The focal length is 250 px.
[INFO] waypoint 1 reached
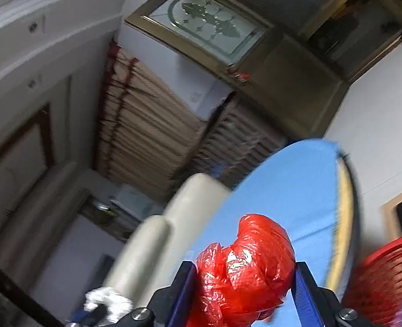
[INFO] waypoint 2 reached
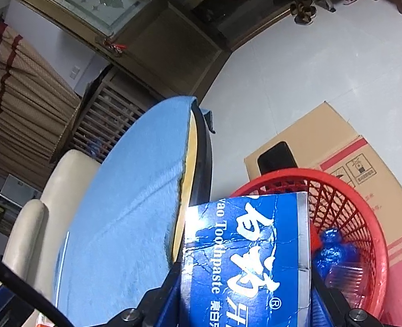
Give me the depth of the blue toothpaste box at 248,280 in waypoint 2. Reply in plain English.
It's 0.09m away.

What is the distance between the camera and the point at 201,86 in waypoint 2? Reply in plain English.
It's 2.13m away.

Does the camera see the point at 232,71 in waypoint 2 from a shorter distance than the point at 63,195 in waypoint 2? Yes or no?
No.

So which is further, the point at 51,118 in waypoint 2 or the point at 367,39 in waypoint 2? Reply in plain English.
The point at 51,118 in waypoint 2.

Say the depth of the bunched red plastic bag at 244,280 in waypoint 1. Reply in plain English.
That's 0.10m.

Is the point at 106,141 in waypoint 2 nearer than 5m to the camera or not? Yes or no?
Yes.

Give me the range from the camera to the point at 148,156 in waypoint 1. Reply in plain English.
Approximately 3.88m.

